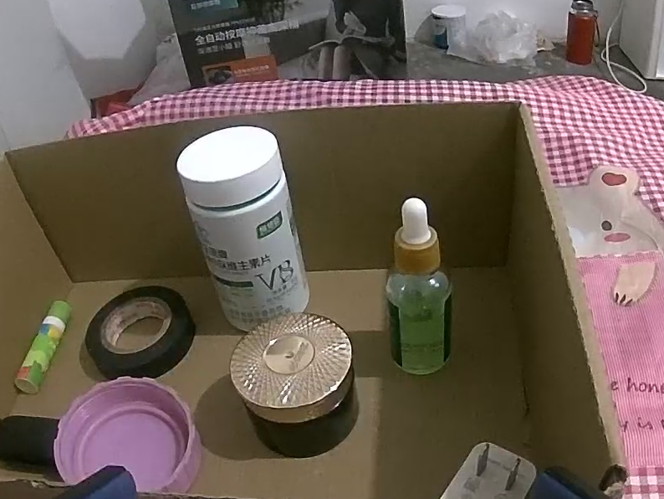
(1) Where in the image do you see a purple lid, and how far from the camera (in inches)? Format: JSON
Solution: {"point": [125, 435], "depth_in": 13}
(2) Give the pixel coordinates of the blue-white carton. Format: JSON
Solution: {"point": null}
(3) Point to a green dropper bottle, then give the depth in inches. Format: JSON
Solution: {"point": [418, 310], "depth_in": 12}
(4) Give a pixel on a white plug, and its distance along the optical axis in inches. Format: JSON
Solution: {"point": [487, 481], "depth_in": 9}
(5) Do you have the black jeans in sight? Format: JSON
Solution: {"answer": false}
